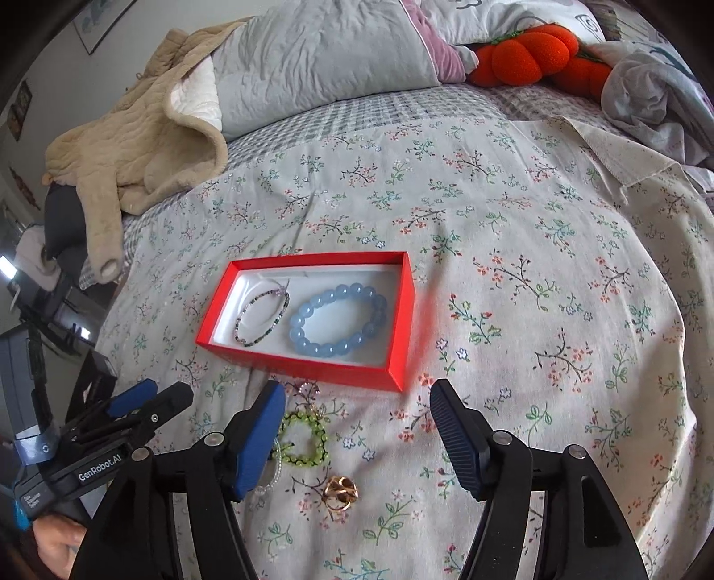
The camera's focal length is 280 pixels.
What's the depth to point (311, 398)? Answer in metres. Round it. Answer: It's about 0.22 metres away.
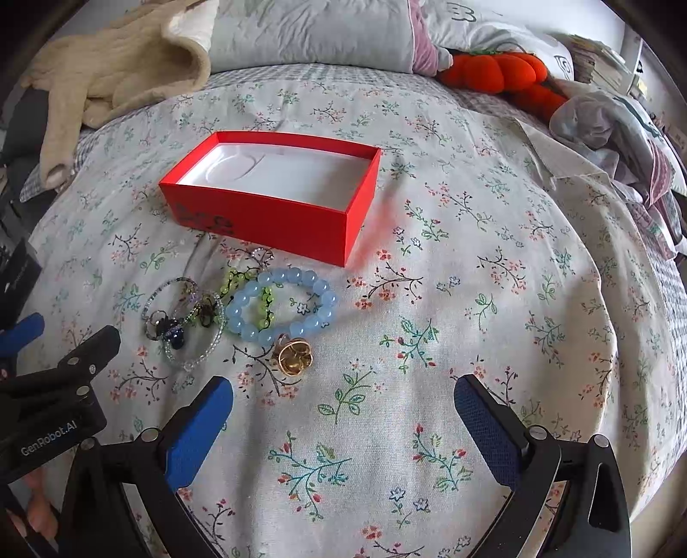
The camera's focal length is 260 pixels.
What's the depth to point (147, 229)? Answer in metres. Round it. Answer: It's about 0.22 metres away.
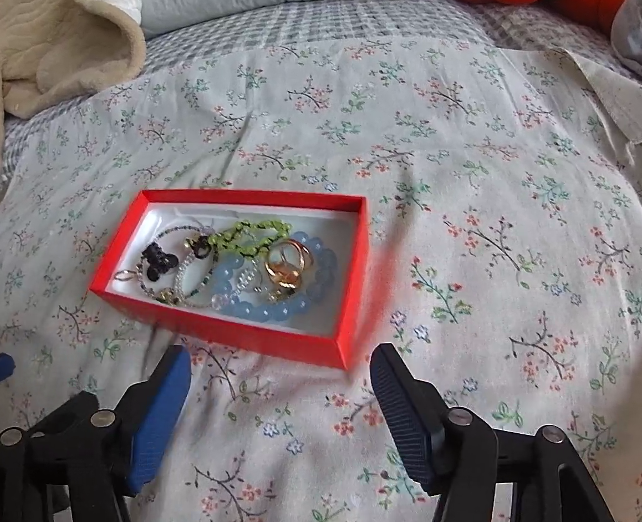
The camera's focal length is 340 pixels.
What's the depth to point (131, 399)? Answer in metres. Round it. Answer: It's about 0.08 metres away.
